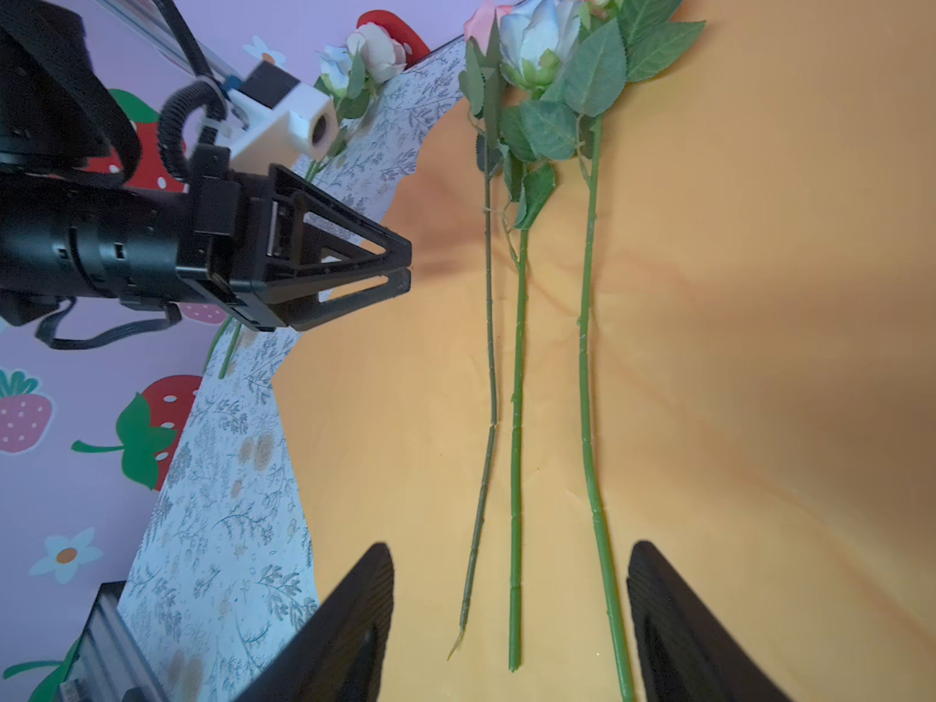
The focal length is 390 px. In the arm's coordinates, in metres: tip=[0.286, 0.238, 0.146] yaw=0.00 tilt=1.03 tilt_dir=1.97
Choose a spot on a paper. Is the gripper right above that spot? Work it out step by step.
Paper: at (835, 340)
Going straight down, the gripper lands at: (654, 553)
Offset right in the image: about 0.097 m
Offset up in the image: about 0.083 m
Image right, in the arm's axes = (cos(yaw), sin(yaw)) = (cos(0.00), sin(0.00)) = (1.000, 0.000)
Image up, in the arm's axes = (-sin(yaw), cos(yaw)) = (0.000, 1.000)
Move = offset right * image right + offset up * image up = 0.097 * (1.000, 0.000) + 0.083 * (0.000, 1.000) = (0.097, 0.083) m
New position = tip + move = (0.286, 0.238) + (0.097, 0.083) = (0.383, 0.321) m
Length of the move = sqrt(0.097^2 + 0.083^2) = 0.128 m
Lined up (within 0.02 m)? 0.128 >= 0.02, so no
